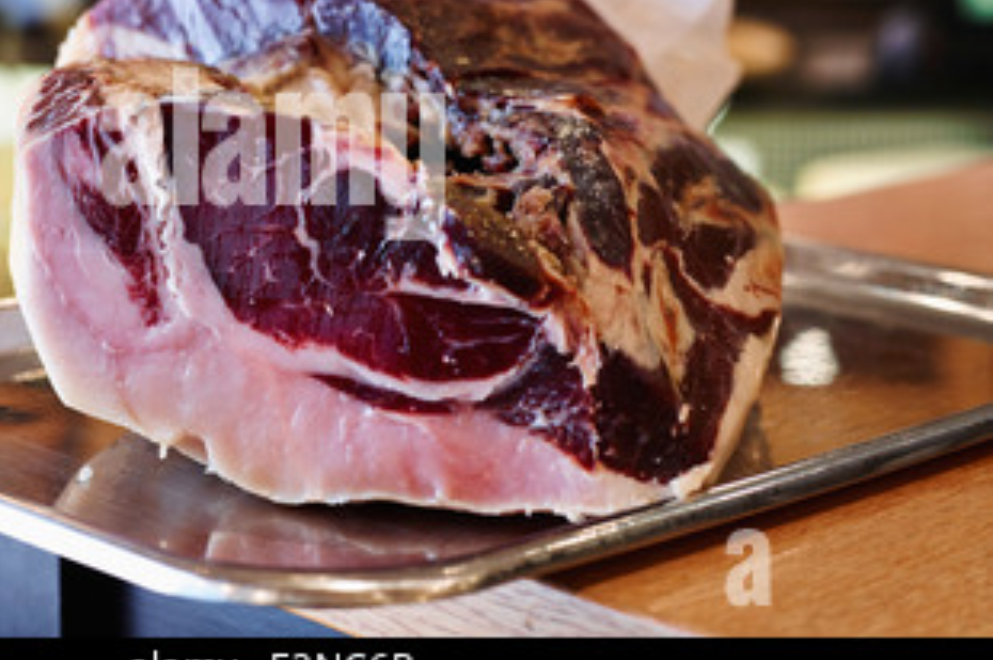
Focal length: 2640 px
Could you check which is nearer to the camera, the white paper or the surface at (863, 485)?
surface at (863, 485)
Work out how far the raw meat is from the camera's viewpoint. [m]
0.828
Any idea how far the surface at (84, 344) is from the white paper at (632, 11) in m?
0.334
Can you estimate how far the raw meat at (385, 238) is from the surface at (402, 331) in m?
0.030
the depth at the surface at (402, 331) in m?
0.825
